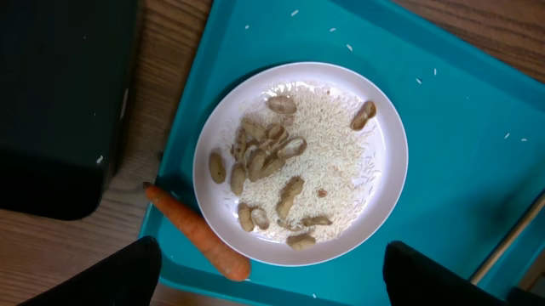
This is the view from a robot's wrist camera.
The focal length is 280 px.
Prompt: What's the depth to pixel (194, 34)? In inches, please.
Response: Around 8 inches.

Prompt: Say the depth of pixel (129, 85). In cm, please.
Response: Around 21 centimeters.

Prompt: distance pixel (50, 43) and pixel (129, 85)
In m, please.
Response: Around 0.06 meters.

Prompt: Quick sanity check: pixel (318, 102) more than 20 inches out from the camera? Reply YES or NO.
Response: NO.

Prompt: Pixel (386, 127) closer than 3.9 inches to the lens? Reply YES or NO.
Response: NO.

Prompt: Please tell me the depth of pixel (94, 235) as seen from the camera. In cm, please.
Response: Around 25 centimeters.

